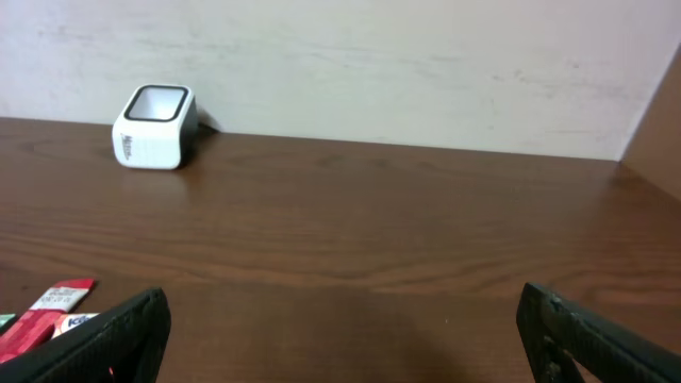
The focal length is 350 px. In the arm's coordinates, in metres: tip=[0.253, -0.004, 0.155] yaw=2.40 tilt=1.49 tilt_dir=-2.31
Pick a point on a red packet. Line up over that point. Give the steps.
Red packet: at (29, 333)
Going straight down, the gripper lands: below the picture
Error right in the picture ≈ -0.215 m
Error up in the picture ≈ 0.097 m
Picture right, in the arm's axes = (cos(yaw), sin(yaw)) = (cos(2.40), sin(2.40)) = (-0.737, 0.675)
Picture up, in the arm's axes = (-sin(yaw), cos(yaw)) = (-0.675, -0.737)
Move = error right · picture right + error up · picture up = -0.215 · (-0.737, 0.675) + 0.097 · (-0.675, -0.737) = (0.093, -0.217) m
Goal = tip + move = (0.253, -0.004) + (0.093, -0.217) = (0.346, -0.221) m
Distance to move = √(0.093² + (-0.217)²) = 0.236 m
Lined up before the move (within 0.02 m)? 0.236 ≥ 0.02, so no
